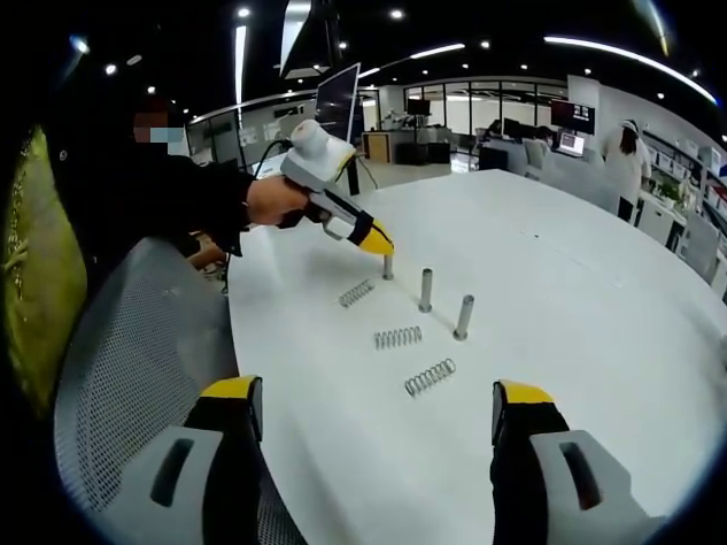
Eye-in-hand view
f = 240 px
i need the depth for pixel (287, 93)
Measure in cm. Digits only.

446.3

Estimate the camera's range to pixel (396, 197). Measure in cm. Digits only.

68.2

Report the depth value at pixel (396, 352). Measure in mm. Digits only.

254

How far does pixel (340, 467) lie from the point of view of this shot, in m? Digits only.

0.156

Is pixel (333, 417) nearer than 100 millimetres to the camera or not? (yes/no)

no

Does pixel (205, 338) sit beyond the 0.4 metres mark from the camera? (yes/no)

no

